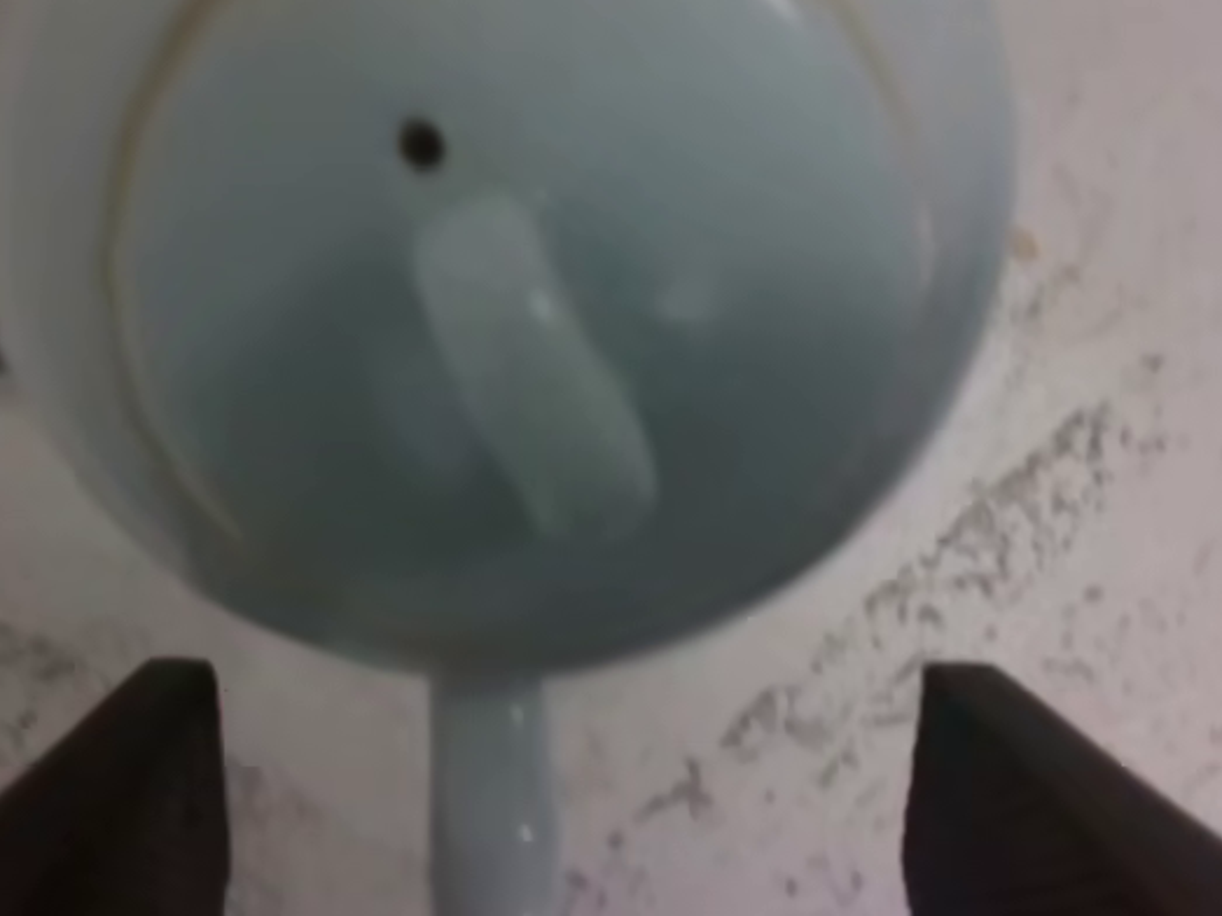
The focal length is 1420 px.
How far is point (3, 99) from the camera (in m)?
0.144
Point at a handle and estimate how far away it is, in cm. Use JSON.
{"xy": [494, 833], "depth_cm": 18.8}
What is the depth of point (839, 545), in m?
0.174
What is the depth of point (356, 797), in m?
0.186
